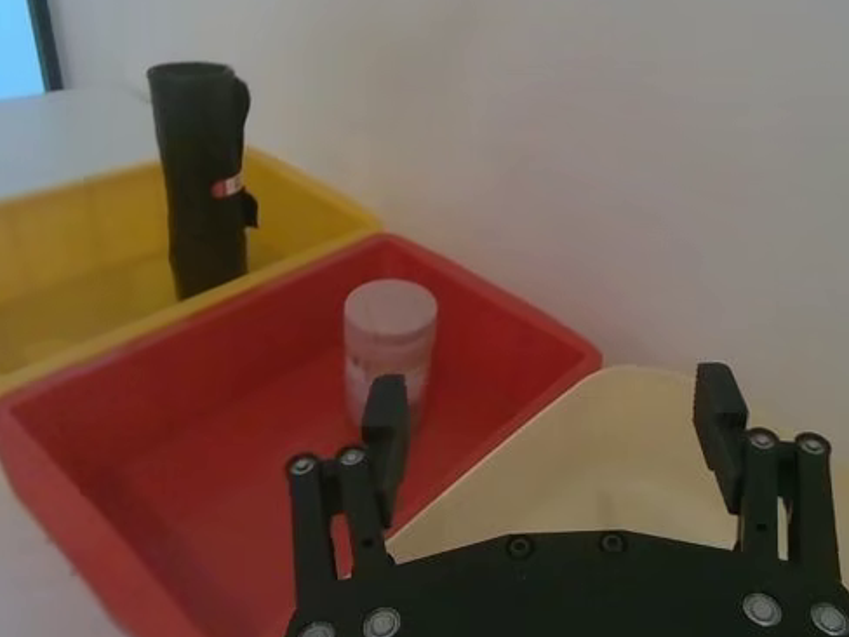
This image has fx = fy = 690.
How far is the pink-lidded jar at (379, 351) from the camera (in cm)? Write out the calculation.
True span ≈ 4.4 cm
Opposite edges: (345, 351), (430, 351)
Span in pixels = 430 - 345 = 85 px
Distance from the camera = focal length * true span / span in pixels = 690 * 4.4 / 85 = 35.7 cm
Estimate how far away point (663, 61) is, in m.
0.35
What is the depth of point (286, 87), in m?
0.60
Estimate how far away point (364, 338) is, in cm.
34.9
